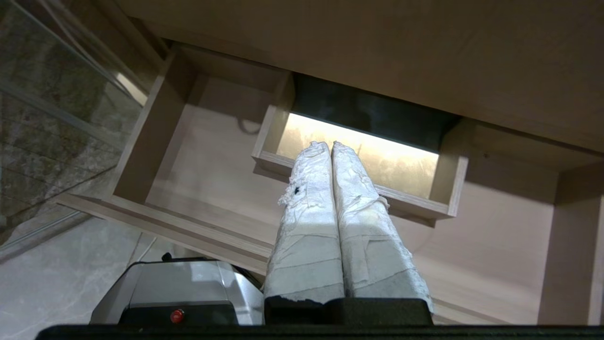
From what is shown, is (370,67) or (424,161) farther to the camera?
(424,161)

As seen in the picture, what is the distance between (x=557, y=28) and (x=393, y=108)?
44.8cm

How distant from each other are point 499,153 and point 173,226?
720 mm

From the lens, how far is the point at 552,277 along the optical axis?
0.64 m

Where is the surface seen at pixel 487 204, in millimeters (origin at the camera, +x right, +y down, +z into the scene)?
(420, 73, 695)

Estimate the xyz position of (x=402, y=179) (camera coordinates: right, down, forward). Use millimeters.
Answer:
(238, 18, 733)

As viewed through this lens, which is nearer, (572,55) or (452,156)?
(572,55)

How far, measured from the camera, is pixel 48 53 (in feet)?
3.67

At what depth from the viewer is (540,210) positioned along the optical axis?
27.04 inches

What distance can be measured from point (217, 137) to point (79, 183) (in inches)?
22.27

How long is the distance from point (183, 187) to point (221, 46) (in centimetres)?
33.1

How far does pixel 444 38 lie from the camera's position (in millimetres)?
404

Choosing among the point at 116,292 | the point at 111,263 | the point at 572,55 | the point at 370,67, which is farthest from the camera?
the point at 111,263

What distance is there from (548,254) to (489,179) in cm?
19.6

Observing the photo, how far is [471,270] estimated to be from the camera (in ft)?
2.18

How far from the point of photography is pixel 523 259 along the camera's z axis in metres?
0.67

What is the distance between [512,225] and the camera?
68.3 cm

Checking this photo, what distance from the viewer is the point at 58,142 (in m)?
1.02

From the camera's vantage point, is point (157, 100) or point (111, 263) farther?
point (111, 263)

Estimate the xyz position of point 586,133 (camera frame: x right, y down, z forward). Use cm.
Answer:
(47.2, -6.4, 50.9)

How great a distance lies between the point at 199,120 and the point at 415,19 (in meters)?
0.55

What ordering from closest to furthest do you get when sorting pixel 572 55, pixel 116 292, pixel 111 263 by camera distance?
pixel 572 55, pixel 116 292, pixel 111 263

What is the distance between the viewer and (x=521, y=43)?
373 mm
